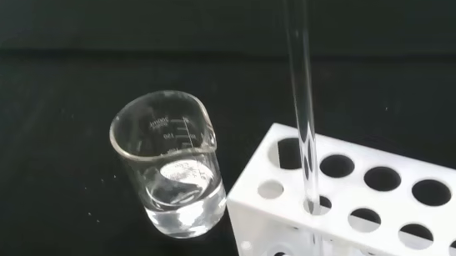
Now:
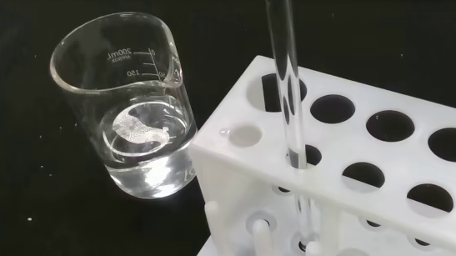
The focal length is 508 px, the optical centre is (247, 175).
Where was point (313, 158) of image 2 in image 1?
[324, 205]
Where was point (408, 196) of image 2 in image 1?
[399, 233]
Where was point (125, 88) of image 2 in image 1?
[173, 154]
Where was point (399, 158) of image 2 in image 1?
[391, 204]
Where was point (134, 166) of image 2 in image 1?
[171, 212]
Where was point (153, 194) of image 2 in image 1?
[187, 234]
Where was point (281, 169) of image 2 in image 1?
[301, 215]
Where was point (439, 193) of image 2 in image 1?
[422, 231]
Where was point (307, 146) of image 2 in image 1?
[320, 196]
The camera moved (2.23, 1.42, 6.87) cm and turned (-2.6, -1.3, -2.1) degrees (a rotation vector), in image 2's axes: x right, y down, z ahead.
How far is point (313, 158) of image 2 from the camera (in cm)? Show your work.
Same point in image 1: (324, 205)
Lens distortion: small
Without the rotation = (324, 205) rotated by (2.6, 1.3, 2.1) degrees = (335, 185)
Disparity in y = 185 − 158 = 27 px
Pixels from centre = 185 − 175 = 10 px
Depth = (focal length × move down − pixels from centre × move ahead) ÷ disparity = (508 × 1.42 − 10 × 6.87) ÷ 27 = (721.36 − 68.7) ÷ 27 = 652.66 ÷ 27 = 24.2 cm
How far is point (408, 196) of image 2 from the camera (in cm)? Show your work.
Same point in image 1: (399, 233)
Lens distortion: small
Without the rotation = (399, 233) rotated by (2.6, 1.3, 2.1) degrees = (409, 216)
Disparity in y = 216 − 196 = 20 px
Pixels from centre = 216 − 175 = 41 px
Depth = (focal length × move down − pixels from centre × move ahead) ÷ disparity = (508 × 1.42 − 41 × 6.87) ÷ 20 = (721.36 − 281.67) ÷ 20 = 439.69 ÷ 20 = 22.0 cm
